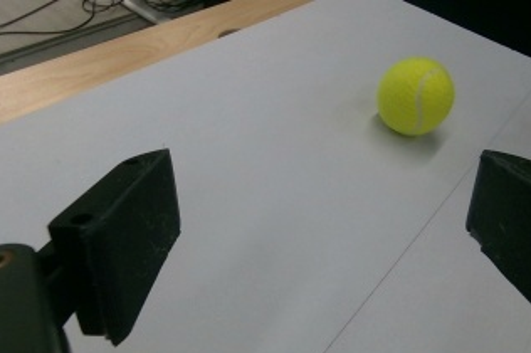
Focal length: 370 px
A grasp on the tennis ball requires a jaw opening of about 6.2 cm.
